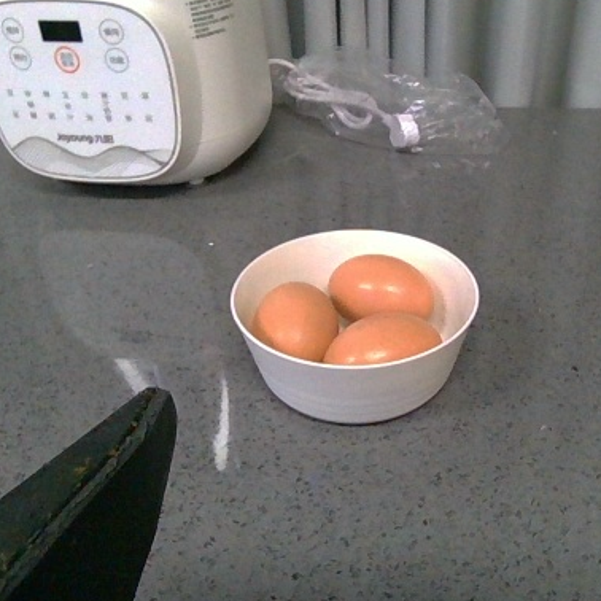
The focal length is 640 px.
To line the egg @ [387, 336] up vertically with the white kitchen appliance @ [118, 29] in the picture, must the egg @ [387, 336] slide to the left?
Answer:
yes
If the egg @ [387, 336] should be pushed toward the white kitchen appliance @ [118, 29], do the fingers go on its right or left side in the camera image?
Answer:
right
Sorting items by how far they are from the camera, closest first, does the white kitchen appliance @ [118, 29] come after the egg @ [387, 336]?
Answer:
yes
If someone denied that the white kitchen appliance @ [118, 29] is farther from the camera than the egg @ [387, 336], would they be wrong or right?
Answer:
wrong
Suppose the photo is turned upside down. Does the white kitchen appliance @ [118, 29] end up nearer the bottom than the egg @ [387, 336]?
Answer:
yes
